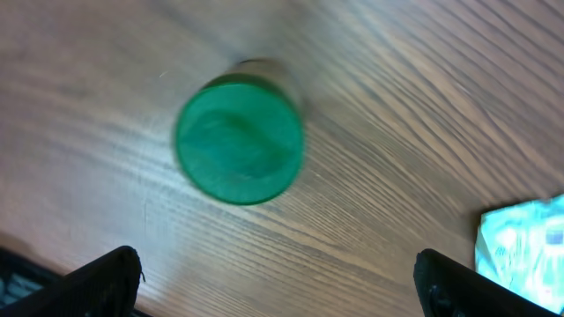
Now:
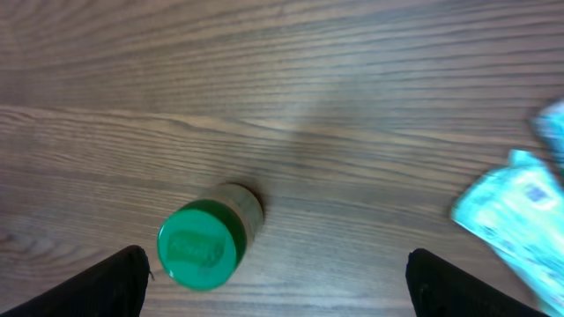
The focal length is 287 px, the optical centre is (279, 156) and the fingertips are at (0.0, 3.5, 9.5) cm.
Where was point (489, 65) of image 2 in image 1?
out of view
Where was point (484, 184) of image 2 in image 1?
[521, 209]
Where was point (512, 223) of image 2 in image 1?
[520, 253]
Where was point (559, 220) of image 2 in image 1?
[551, 265]
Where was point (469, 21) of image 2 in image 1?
out of view
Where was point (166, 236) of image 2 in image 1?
[198, 112]
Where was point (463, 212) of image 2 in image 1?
[489, 226]
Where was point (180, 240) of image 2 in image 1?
[219, 126]
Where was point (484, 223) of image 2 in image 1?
[501, 242]
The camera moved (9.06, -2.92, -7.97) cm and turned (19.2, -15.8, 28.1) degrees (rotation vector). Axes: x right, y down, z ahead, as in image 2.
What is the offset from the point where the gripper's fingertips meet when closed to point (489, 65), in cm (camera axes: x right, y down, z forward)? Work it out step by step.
In image 1: out of view, so can't triangulate
Estimated depth ≈ 23.5 cm
Right of the camera ≈ 17.4 cm
Down from the camera ≈ -7.6 cm
Offset = (right, down, depth) − fingertips = (17.4, -7.6, 23.5) − (0.0, 3.5, 9.5) = (17.4, -11.1, 14.0) cm
Between the fingers? no
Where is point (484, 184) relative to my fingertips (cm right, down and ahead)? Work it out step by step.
In image 1: (521, 209)
Lens distortion: small
With the camera's turn undone = (521, 209) rotated by (-19.2, 15.8, -28.1) degrees = (747, 147)
Shift in x = 747 − 484 = 263 px
Pixels from centre = 747 − 279 = 468 px
Depth = (focal length × move right − pixels from centre × move ahead) ÷ shift = (287 × 9.06 − 468 × (-7.97)) ÷ 263 = (2600.22 − (-3729.96)) ÷ 263 = 6330.18 ÷ 263 = 24.1 cm
Right of the camera ≈ 17.4 cm
Down from the camera ≈ 2.4 cm
Offset = (right, down, depth) − fingertips = (17.4, 2.4, 24.1) − (0.0, 3.5, 9.5) = (17.4, -1.1, 14.6) cm
Between the fingers? no
